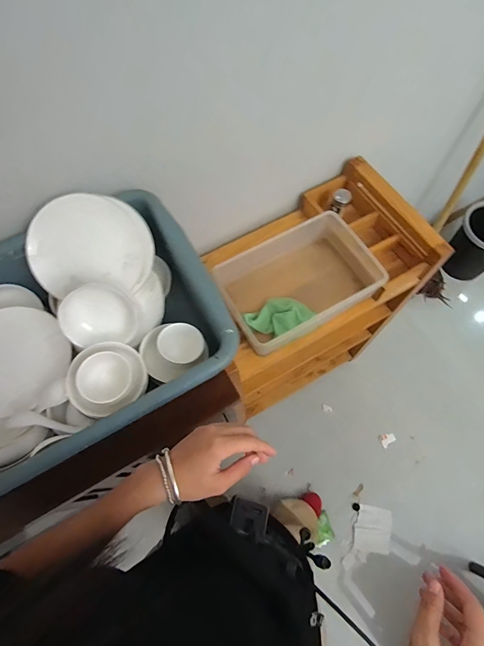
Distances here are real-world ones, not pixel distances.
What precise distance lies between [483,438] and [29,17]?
6.345 ft

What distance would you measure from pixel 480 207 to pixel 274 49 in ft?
4.276

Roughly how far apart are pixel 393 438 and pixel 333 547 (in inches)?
20.02

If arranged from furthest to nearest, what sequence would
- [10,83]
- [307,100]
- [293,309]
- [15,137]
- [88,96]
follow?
[307,100]
[293,309]
[88,96]
[15,137]
[10,83]

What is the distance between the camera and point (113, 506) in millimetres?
360

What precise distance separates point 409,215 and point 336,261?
0.208 metres

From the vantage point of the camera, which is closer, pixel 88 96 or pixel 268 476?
pixel 88 96

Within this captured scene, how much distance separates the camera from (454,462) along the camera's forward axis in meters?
1.514

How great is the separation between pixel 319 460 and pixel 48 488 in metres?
1.129

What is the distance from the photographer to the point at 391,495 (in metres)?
1.476

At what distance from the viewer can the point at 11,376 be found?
0.598m

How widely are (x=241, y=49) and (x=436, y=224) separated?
1.113 metres

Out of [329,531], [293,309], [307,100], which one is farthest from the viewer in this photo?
[329,531]

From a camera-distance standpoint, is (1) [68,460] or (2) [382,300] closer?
(1) [68,460]

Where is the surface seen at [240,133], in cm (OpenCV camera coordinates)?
(-0.5, -48.0, 88.4)

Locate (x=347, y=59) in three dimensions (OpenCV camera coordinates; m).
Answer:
(0.283, -0.707, 0.934)

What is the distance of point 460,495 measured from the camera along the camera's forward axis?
4.890 feet

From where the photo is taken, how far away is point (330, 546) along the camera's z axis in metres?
1.340

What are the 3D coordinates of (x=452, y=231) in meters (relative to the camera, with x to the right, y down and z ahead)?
(1.051, -0.456, 1.737)

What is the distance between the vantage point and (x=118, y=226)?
0.583 meters

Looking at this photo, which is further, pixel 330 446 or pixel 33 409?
pixel 330 446

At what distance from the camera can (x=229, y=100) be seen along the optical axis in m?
0.810

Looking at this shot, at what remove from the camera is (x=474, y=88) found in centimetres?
112.1
